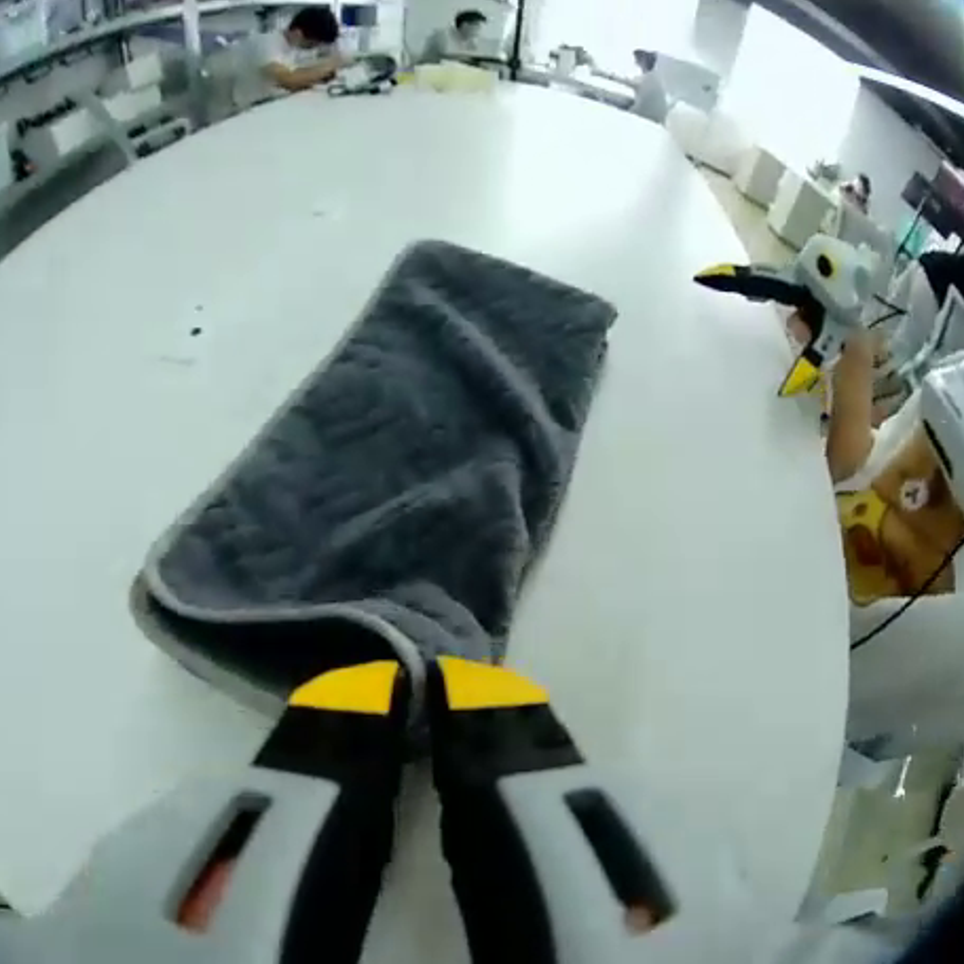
Input: what is distance of the dark grey plush towel to the camera
Measure in centimetres.
Output: It's about 21.2 cm away.
Input: Before I do anything, I need to know how wide the dark grey plush towel is. Measure in centimetres.
Output: Roughly 16.2 cm.
